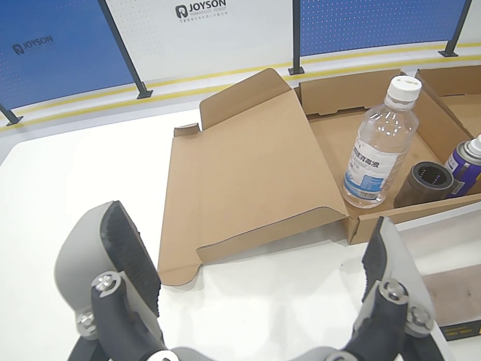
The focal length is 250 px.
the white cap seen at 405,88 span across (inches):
1.2
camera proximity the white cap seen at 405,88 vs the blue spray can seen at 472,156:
white cap
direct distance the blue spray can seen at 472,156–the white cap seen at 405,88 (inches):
5.3
